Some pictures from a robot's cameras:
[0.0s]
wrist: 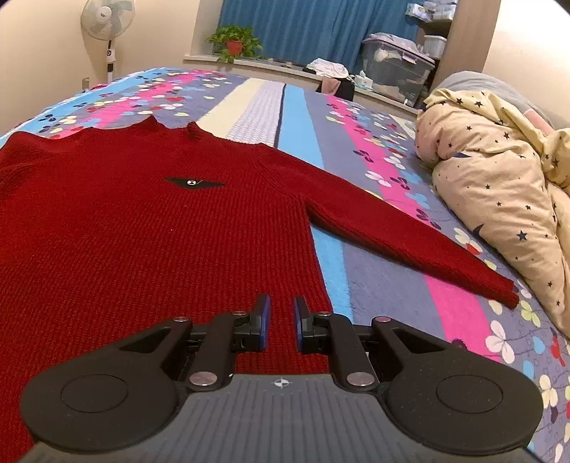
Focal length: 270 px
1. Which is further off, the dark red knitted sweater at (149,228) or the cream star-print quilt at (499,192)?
The cream star-print quilt
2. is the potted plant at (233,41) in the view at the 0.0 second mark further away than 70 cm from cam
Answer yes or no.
Yes
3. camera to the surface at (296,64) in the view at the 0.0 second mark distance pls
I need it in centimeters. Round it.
Approx. 209 cm
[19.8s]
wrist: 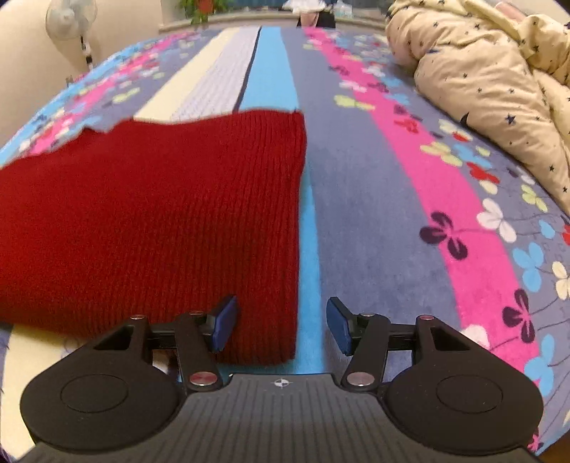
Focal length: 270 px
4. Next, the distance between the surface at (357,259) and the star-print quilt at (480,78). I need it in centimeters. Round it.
Approx. 50 cm
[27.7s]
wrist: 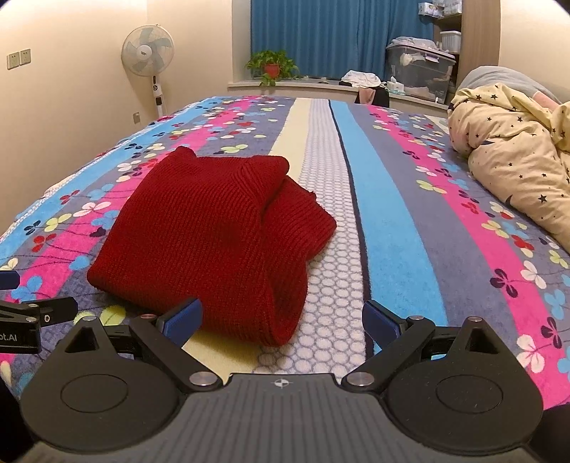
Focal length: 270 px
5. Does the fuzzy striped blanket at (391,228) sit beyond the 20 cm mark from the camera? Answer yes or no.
Yes
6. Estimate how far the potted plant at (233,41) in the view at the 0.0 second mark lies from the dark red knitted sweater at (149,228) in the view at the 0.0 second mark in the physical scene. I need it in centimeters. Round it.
Approx. 205 cm
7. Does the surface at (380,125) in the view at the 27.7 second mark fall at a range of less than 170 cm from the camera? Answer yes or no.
Yes
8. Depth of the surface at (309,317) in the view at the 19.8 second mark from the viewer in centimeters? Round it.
Approx. 19 cm
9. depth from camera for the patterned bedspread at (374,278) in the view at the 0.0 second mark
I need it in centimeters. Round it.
Approx. 30 cm
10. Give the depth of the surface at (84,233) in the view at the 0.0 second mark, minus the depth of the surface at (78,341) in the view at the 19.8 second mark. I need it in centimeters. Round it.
8 cm
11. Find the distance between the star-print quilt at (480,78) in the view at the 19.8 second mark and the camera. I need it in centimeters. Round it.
Approx. 35 cm
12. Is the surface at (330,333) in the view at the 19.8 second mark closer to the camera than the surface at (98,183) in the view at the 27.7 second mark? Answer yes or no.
Yes
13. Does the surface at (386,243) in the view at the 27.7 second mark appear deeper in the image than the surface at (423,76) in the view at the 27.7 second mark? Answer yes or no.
No
